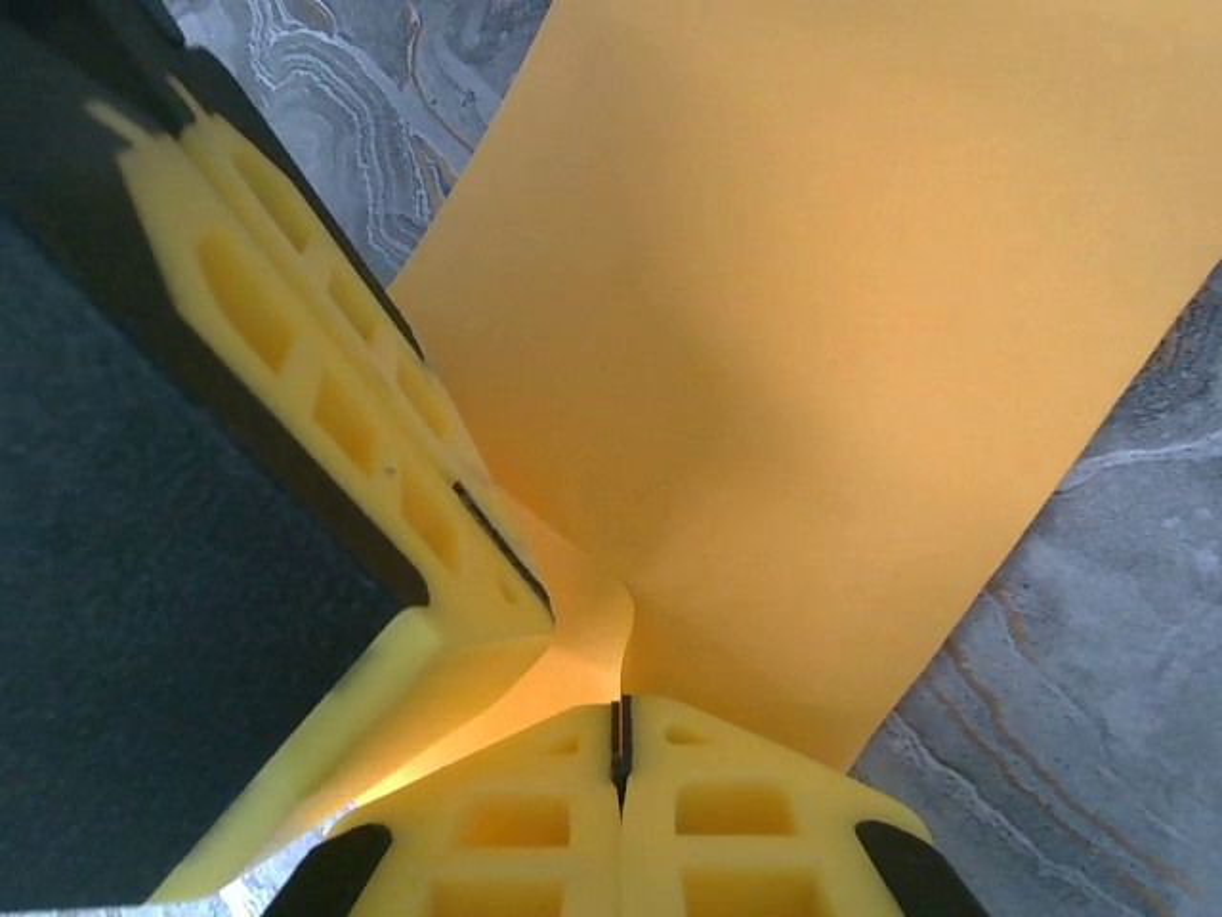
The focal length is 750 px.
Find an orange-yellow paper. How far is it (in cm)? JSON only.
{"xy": [783, 287], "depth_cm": 9.6}
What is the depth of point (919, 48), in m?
0.09
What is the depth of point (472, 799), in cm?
6.9
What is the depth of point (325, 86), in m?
0.13
